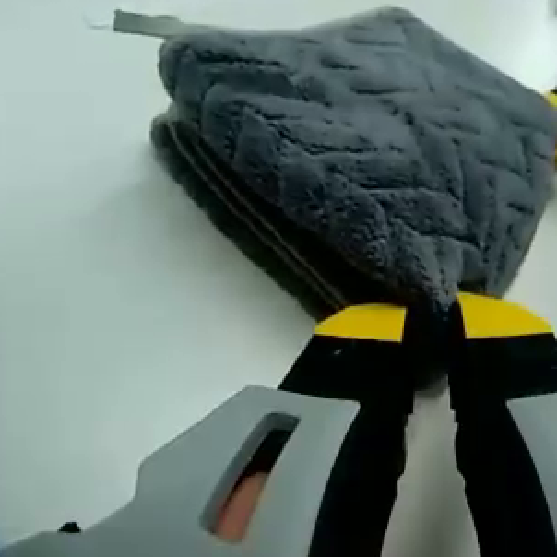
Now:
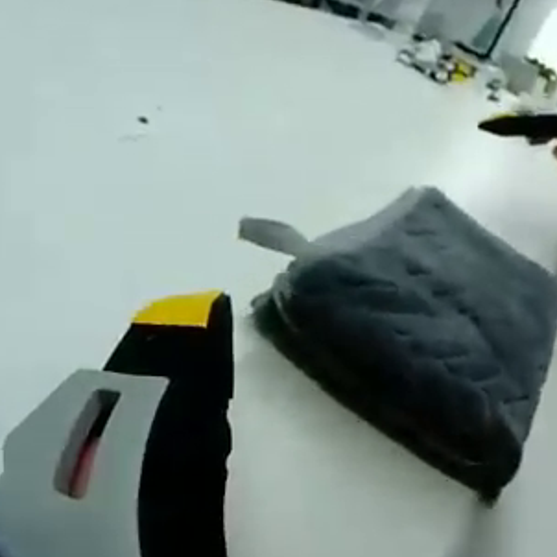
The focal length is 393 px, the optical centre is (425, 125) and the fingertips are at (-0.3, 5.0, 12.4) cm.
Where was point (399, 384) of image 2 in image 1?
[270, 193]
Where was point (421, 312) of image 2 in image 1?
[315, 100]
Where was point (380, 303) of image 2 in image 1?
[254, 83]
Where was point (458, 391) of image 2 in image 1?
[336, 199]
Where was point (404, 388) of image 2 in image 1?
[275, 198]
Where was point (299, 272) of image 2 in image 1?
[166, 53]
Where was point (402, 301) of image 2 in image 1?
[292, 85]
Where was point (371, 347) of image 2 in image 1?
[235, 139]
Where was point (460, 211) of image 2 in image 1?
[431, 29]
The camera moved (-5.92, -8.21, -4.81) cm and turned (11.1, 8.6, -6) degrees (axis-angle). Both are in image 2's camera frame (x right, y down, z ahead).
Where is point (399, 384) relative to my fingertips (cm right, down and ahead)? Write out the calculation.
In image 1: (270, 193)
Lens distortion: large, but it has little effect on this depth
Corrected for the turn = (270, 193) rotated by (-11.1, -8.6, 6) degrees = (174, 261)
Shift in x = 174 - 399 = -225 px
Pixels from centre = 174 - 425 = -251 px
Depth = (focal length · move right - pixels from centre · move ahead) / shift = (393 · (-5.92) - (-251) · (-4.81)) / (-225) = (-2326.56 - 1207.31) / (-225) = -3533.87 / (-225) = 15.7 cm
Right of the camera ≈ -1.2 cm
Down from the camera ≈ 12.4 cm
From the fingertips = (right, down, depth) - fingertips = (-1.2, 12.4, 15.7) - (-0.3, 5.0, 12.4) = (-0.9, 7.4, 3.3) cm
Between the fingers? no
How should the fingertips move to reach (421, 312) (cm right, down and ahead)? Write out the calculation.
In image 1: (315, 100)
Lens distortion: large, but it has little effect on this depth
Corrected for the turn = (315, 100) rotated by (-11.1, -8.6, 6) degrees = (247, 162)
Shift in x = 247 - 421 = -174 px
Pixels from centre = 247 - 425 = -178 px
Depth = (focal length · move right - pixels from centre · move ahead) / shift = (393 · (-5.92) - (-178) · (-4.81)) / (-174) = (-2326.56 - 856.18) / (-174) = -3182.74 / (-174) = 18.3 cm
Right of the camera ≈ -0.2 cm
Down from the camera ≈ 9.5 cm
From the fingertips = (right, down, depth) - fingertips = (-0.2, 9.5, 18.3) - (-0.3, 5.0, 12.4) = (0.1, 4.5, 5.9) cm
Between the fingers? no
